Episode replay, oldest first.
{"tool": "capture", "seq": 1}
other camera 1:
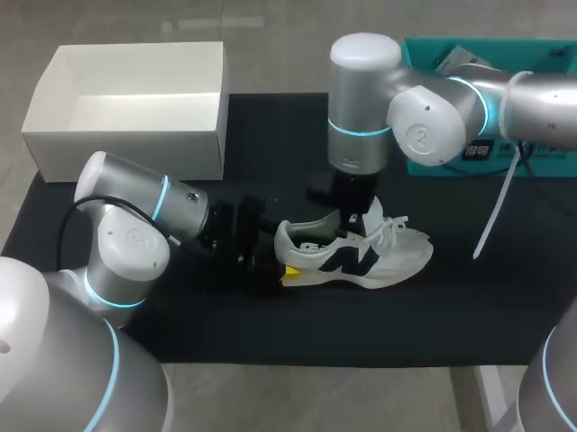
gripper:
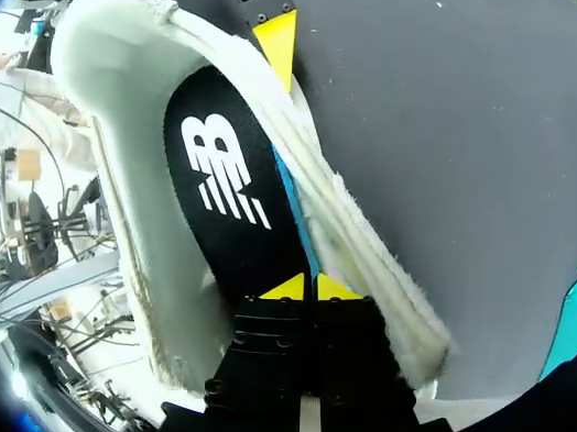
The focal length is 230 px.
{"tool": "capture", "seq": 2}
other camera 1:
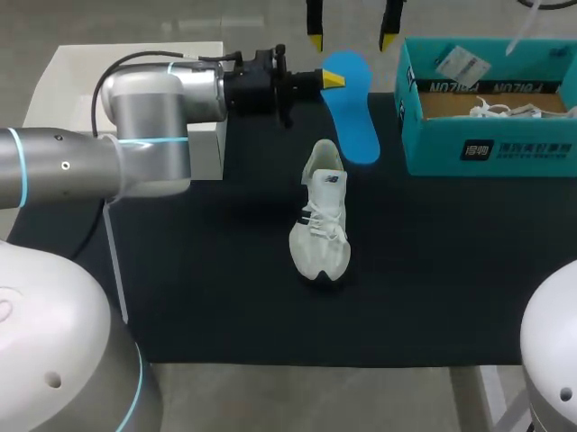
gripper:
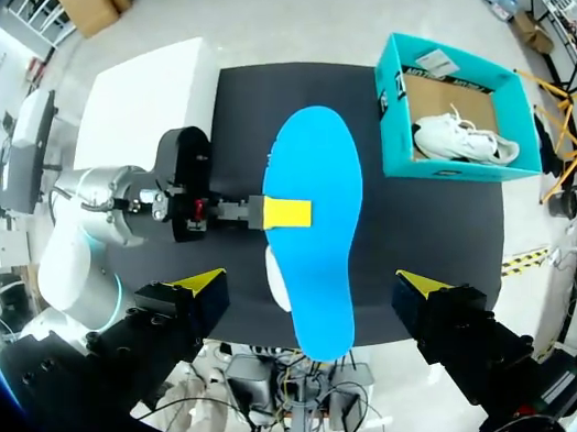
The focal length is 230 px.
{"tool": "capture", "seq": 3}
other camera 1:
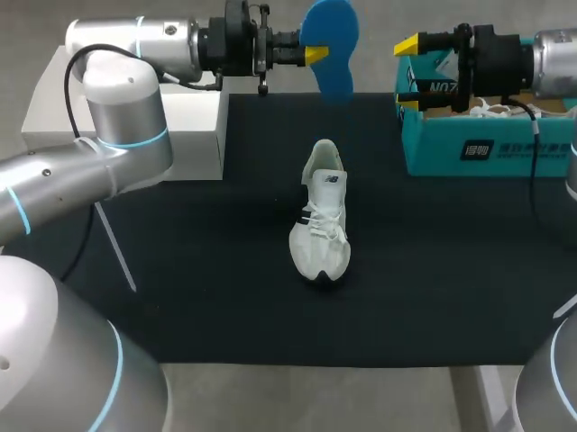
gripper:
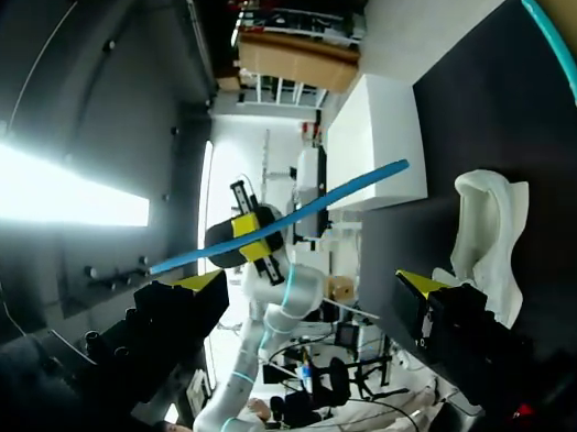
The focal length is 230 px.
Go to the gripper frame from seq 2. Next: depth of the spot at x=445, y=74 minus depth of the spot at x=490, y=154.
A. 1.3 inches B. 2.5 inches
B
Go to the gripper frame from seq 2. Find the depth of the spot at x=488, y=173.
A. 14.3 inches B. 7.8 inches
A
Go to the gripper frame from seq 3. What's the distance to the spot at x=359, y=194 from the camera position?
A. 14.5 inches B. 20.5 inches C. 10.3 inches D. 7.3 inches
B
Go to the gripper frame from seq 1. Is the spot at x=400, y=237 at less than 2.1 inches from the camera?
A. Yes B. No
B
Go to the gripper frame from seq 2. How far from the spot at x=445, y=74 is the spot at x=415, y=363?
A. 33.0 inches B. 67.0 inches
B
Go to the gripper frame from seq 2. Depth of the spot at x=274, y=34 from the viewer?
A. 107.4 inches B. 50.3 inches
B
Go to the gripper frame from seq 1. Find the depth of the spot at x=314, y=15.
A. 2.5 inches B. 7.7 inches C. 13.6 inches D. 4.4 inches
D
